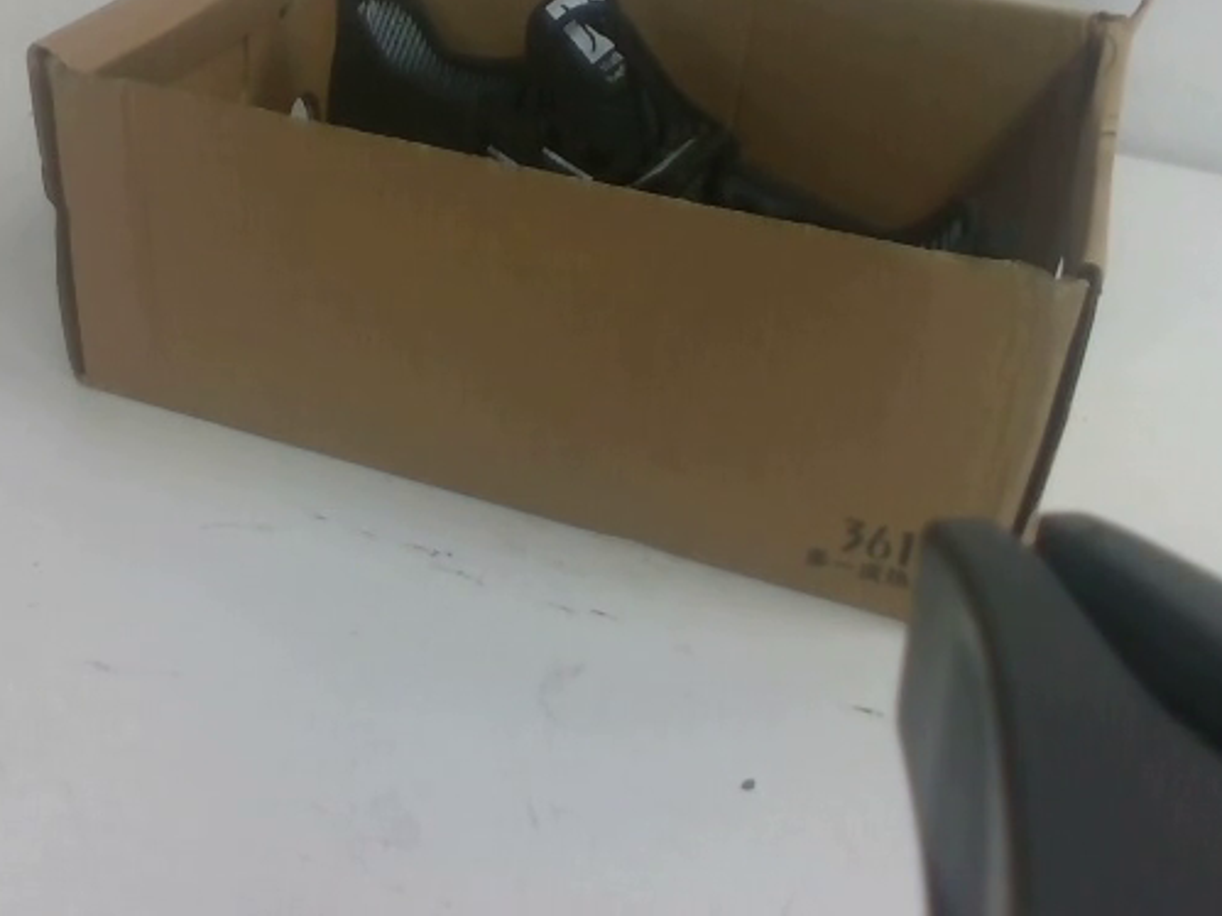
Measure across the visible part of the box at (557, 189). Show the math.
Actual size ≈ 32.0 cm
Opposite edges: (30, 77), (1096, 304)
Apparent size = √((1096 − 30)² + (304 − 77)²) = 1090 px
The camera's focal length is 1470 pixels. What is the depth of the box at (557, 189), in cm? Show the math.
Depth = focal length × actual size / apparent size = 1470 × 32.0 / 1090 = 43.2 cm
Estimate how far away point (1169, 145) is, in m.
0.734
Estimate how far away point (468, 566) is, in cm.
45.7
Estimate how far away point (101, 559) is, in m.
0.453
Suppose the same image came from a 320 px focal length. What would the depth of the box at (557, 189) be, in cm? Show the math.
Depth = focal length × actual size / apparent size = 320 × 32.0 / 1090 = 9.4 cm
